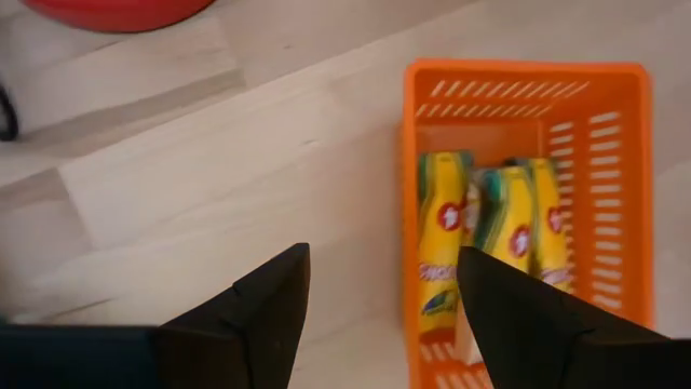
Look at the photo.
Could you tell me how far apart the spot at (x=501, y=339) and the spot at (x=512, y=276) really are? roughly 0.015 m
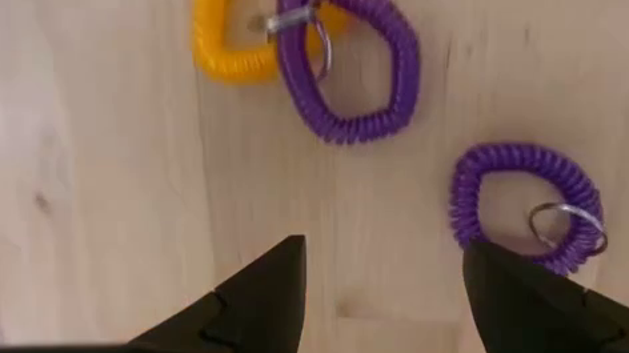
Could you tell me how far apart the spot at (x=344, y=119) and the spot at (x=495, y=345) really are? roughly 0.082 m
